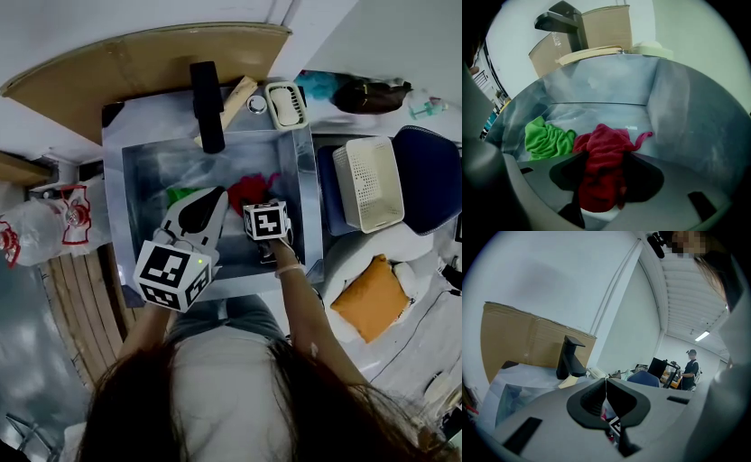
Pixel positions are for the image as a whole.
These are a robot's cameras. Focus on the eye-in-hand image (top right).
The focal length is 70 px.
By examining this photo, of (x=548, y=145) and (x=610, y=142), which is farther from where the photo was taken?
(x=548, y=145)

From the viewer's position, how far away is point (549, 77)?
0.17 metres

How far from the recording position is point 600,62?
0.13 metres

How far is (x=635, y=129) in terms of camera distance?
145mm

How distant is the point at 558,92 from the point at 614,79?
21.2 cm

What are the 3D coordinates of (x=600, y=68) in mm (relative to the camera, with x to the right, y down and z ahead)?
(-16, -113, 136)

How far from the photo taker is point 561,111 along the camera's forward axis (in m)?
0.23

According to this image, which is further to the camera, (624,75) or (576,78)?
(576,78)

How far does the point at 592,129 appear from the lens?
0.512 feet

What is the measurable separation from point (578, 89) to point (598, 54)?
113 mm

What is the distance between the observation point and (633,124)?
5.99 inches

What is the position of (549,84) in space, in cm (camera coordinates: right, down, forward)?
(-21.2, -12.1, 19.2)

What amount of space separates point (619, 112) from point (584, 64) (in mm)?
151

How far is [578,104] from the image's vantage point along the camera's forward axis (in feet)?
0.77

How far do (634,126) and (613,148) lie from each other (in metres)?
0.08

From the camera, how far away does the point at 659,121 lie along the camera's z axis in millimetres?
111

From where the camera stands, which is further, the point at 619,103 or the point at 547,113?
the point at 547,113
